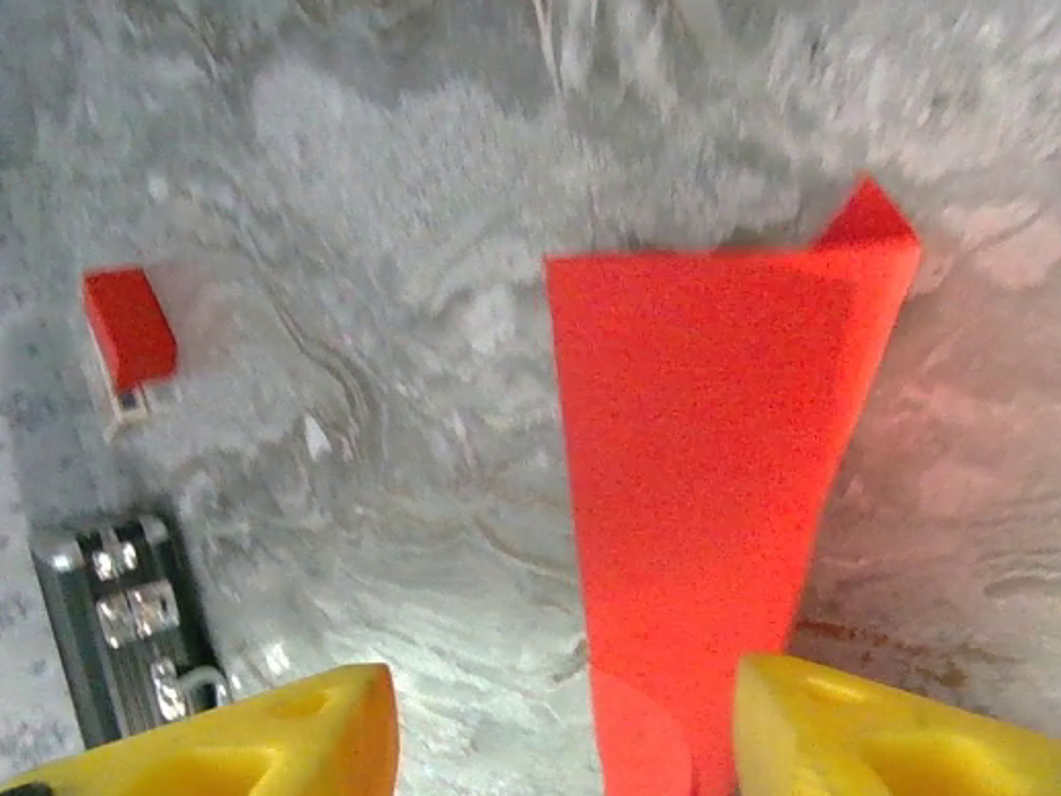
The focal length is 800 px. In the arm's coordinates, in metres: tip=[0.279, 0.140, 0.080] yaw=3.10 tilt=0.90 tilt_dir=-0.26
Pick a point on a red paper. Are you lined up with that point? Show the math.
Red paper: at (715, 372)
Spot straight below the gripper: (878, 527)
Offset right in the image ≈ -0.031 m
Offset up in the image ≈ 0.023 m
Image right, in the arm's axes = (cos(yaw), sin(yaw)) = (cos(3.10), sin(3.10)) = (-0.999, 0.042)
Image up, in the arm's axes = (-sin(yaw), cos(yaw)) = (-0.042, -0.999)
Move = offset right · image right + offset up · image up = -0.031 · (-0.999, 0.042) + 0.023 · (-0.042, -0.999) = (0.030, -0.024) m
Target = tip + move = (0.279, 0.140) + (0.030, -0.024) = (0.309, 0.116) m
Length of the move = √(0.030² + (-0.024)²) = 0.038 m
Lined up (within 0.02 m)? 0.038 ≥ 0.02, so no
